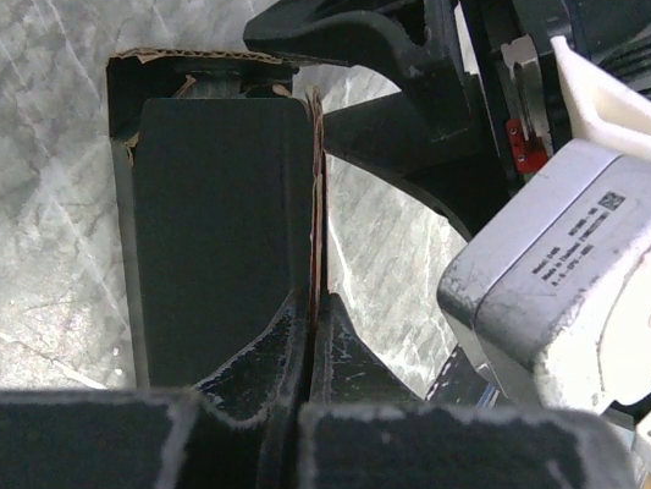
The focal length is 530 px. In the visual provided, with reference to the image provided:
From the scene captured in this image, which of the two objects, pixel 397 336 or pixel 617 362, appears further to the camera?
pixel 397 336

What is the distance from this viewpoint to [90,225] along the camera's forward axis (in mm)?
198

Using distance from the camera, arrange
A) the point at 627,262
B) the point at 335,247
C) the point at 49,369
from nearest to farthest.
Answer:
the point at 627,262 < the point at 49,369 < the point at 335,247

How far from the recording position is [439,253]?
0.330 meters

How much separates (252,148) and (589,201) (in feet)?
0.290

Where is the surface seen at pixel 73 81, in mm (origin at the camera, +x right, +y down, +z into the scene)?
(-87, -57, 184)

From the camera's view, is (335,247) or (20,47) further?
(335,247)

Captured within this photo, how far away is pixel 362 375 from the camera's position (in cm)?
8.7

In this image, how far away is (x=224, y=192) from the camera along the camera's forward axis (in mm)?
150

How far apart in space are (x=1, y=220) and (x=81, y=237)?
0.026 meters

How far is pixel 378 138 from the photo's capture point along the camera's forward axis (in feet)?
0.683

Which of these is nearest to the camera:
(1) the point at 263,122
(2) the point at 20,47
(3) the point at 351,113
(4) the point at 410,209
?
(1) the point at 263,122

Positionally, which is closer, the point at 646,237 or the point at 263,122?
the point at 646,237

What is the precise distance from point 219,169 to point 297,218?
27 millimetres

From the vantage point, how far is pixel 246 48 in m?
0.220

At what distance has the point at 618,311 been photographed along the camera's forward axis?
0.290ft

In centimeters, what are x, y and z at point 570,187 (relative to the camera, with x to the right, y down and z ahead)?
(4.7, -1.1, 9.9)

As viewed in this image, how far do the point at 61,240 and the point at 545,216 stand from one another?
16.7cm

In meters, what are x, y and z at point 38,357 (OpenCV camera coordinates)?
(-0.106, 0.041, 0.196)

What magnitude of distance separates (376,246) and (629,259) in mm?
208

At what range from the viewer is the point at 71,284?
198 mm

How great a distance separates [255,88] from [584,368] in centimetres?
17.9

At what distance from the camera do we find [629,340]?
9.1 centimetres
